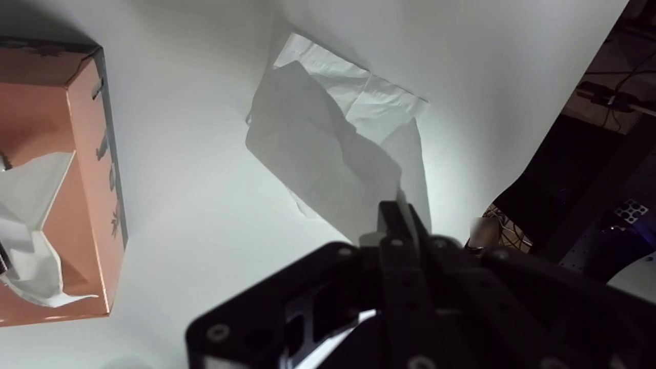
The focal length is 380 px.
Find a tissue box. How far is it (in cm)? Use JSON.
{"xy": [55, 111], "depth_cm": 26.3}
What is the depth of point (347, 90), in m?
0.445
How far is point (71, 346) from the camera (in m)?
0.542
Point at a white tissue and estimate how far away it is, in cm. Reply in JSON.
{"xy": [31, 182], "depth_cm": 24.8}
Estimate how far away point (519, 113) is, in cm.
53.8
